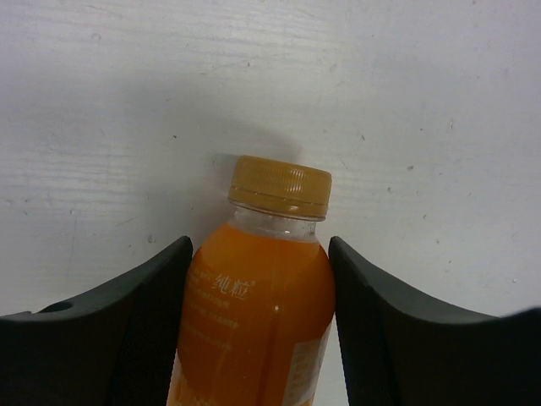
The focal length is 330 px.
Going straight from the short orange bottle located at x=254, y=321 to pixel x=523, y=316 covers 0.07 metres.
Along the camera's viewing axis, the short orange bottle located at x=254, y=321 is 0.10 metres out.
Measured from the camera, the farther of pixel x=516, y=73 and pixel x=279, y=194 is pixel x=516, y=73.
